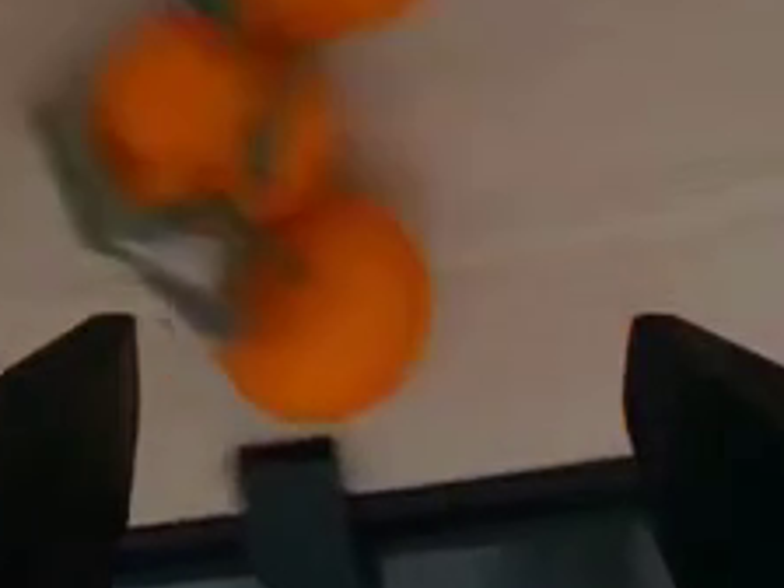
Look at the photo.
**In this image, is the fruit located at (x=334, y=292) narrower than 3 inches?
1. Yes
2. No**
1. Yes

